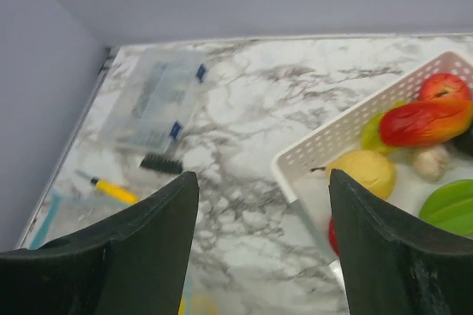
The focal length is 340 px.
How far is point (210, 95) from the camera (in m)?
0.609
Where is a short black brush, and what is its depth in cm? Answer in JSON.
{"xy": [155, 163], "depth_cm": 55.4}
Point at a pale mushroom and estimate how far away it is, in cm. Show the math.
Position in the image: (428, 158)
Opposite edges: (428, 147), (435, 181)
Size in pixels = sqrt((435 - 428)^2 + (181 - 147)^2) = 35 px
True size ≈ 4.5 cm
Depth = focal length * true size / size in pixels = 340 * 4.5 / 35 = 43.7 cm
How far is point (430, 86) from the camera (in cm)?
44.5
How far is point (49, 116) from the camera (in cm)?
64.0
